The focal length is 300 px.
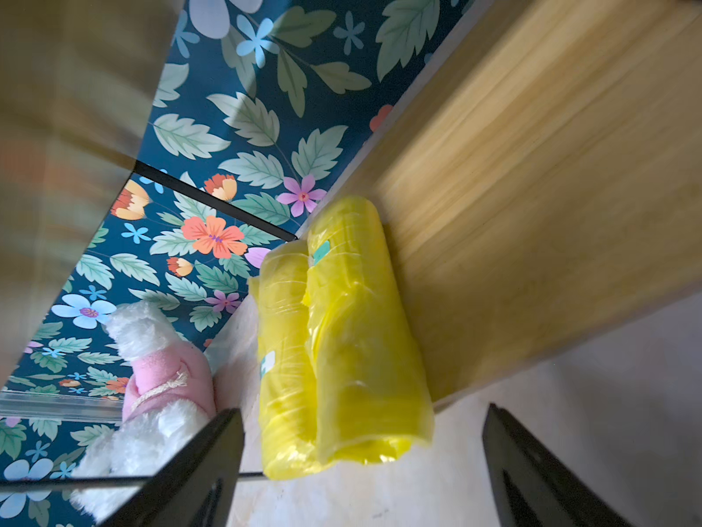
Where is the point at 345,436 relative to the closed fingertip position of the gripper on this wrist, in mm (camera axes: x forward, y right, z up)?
(11, -8, -9)

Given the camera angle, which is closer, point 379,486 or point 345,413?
point 345,413

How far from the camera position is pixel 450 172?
17.5cm

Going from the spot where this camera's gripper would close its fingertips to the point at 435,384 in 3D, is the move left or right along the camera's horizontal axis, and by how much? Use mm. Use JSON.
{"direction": "right", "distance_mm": 34}

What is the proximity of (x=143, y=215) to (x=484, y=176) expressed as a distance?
15.75 inches

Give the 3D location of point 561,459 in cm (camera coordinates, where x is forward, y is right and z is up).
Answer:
(10.3, 7.3, -6.3)

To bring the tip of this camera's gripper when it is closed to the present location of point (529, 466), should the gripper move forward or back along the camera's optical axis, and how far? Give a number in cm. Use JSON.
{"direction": "back", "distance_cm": 2.2}

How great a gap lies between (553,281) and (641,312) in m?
0.026

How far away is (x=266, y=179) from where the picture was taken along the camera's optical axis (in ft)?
1.171

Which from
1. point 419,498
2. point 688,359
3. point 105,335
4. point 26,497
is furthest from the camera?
point 26,497

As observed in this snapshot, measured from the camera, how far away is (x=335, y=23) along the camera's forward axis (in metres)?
0.255

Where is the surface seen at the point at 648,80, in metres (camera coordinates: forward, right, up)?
(0.108, 0.113, 0.065)

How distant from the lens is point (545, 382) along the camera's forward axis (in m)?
0.114

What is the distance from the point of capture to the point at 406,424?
108mm

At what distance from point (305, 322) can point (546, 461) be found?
13.4cm

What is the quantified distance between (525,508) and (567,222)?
0.094 metres

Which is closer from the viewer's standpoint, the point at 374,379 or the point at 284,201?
the point at 374,379

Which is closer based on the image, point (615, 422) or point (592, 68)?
point (615, 422)

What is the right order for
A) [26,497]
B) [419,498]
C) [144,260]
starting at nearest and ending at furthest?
1. [419,498]
2. [144,260]
3. [26,497]

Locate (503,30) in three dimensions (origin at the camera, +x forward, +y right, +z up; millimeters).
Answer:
(179, 94, 135)

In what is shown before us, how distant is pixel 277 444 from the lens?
15.0 centimetres

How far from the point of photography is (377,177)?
9.32 inches

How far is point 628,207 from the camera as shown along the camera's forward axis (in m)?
0.102

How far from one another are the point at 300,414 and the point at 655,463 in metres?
0.132

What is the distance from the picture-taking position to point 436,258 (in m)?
0.163

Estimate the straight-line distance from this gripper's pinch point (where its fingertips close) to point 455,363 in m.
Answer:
0.059

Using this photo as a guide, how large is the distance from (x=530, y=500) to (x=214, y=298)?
506mm
